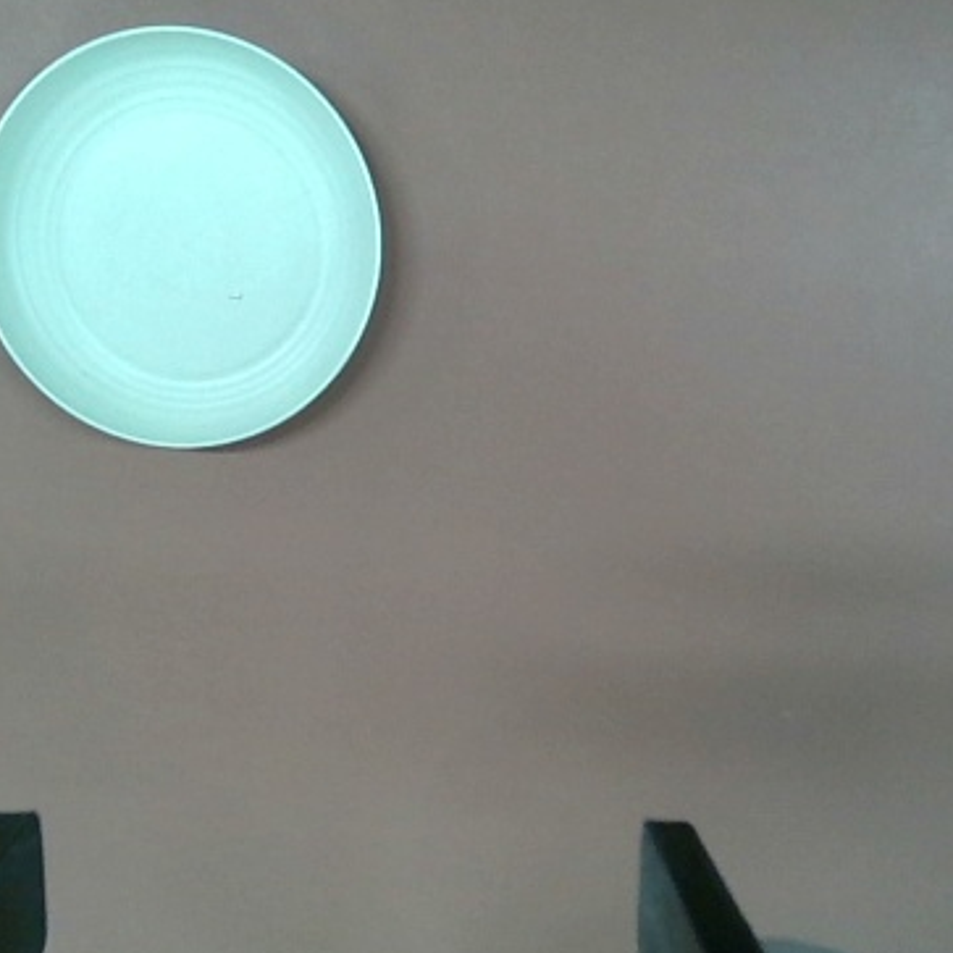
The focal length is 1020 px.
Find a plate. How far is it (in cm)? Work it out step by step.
Pixel: (177, 229)
Endpoints: (175, 27), (175, 447)
Apparent span = 447 - 27 = 420 px
Actual span ≈ 22.9 cm
Depth = focal length * actual span / apparent span = 1020 * 22.9 / 420 = 55.6 cm
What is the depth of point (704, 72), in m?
0.555
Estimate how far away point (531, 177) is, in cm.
56.8
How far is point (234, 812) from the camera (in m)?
0.643
